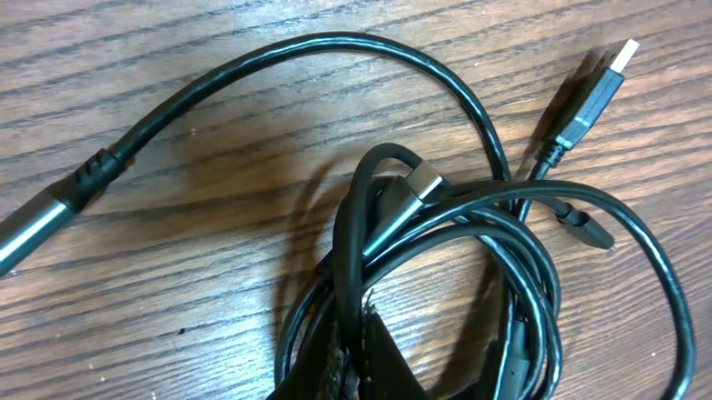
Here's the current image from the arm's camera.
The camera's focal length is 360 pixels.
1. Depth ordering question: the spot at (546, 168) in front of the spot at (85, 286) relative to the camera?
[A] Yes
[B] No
B
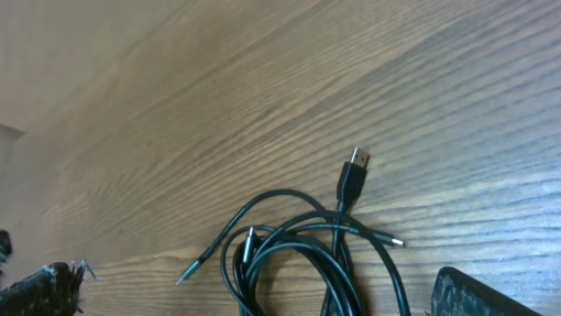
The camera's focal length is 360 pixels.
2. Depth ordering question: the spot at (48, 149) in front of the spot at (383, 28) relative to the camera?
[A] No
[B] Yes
A
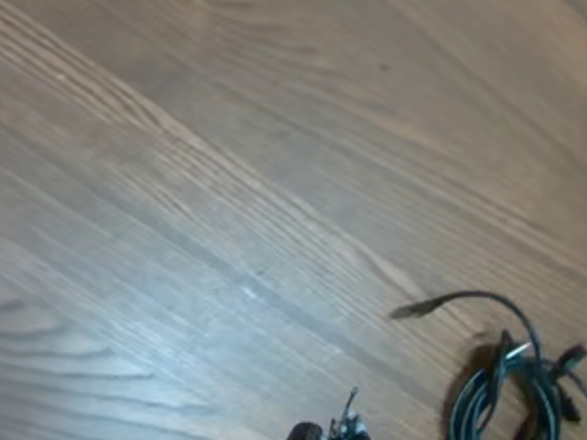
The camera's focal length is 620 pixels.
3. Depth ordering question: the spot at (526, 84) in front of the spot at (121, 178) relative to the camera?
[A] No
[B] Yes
A
